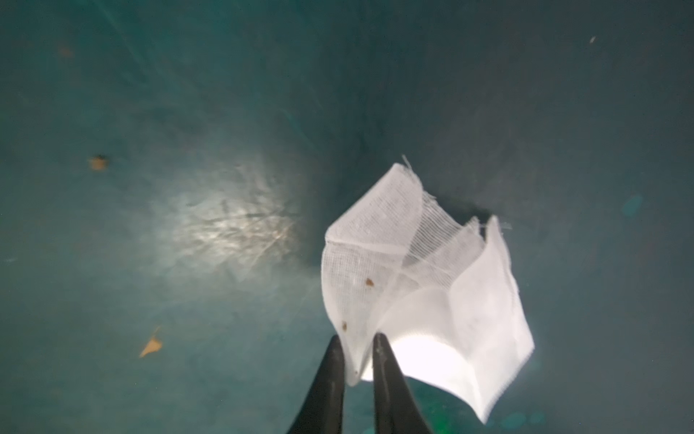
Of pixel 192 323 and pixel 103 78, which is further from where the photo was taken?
pixel 192 323

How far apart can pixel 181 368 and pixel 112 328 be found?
38 mm

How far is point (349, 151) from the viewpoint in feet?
0.30

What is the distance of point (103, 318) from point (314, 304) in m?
0.10

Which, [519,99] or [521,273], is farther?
[521,273]

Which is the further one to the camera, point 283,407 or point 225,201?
point 283,407

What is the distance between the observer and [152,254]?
0.338 ft

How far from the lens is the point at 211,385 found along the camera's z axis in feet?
0.45

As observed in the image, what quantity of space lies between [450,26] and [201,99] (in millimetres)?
87

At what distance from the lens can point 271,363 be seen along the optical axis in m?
0.13

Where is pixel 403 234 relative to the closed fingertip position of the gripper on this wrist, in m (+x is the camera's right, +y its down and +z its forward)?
(0.021, -0.042, 0.010)

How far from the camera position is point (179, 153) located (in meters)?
0.09

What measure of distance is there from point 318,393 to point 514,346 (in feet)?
0.39

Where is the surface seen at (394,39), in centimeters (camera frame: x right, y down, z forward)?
(1.3, -5.3, 8.0)

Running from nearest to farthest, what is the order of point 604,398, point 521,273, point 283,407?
point 521,273 < point 283,407 < point 604,398

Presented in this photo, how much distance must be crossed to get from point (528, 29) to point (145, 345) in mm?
207

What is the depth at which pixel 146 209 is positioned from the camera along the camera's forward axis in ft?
0.31

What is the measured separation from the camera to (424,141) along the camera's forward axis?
94mm

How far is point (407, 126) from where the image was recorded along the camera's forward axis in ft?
0.30

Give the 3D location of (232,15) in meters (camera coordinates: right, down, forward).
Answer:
(-0.037, -0.057, 0.075)

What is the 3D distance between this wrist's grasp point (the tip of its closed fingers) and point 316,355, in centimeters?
4.9

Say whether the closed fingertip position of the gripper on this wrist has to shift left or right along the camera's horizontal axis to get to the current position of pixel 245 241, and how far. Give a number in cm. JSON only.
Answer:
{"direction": "left", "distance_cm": 4.7}

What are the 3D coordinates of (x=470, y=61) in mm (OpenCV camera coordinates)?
(41, -49, 85)

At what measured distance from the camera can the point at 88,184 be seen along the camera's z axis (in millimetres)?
90

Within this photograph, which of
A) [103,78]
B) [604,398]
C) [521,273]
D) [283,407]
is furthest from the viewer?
[604,398]

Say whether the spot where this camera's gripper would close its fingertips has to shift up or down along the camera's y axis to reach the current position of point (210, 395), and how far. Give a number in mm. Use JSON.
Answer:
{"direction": "down", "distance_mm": 47}

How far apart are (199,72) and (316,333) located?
4.59 inches
